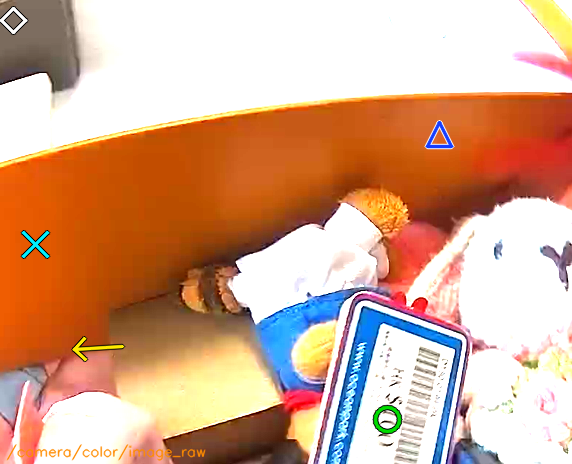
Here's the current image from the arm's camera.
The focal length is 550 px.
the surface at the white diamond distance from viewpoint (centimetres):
27.0
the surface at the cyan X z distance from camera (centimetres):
16.2
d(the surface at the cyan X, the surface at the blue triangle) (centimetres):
13.4
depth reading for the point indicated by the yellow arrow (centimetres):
22.2
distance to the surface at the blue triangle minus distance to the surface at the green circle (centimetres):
4.4
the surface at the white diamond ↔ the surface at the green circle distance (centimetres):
28.8
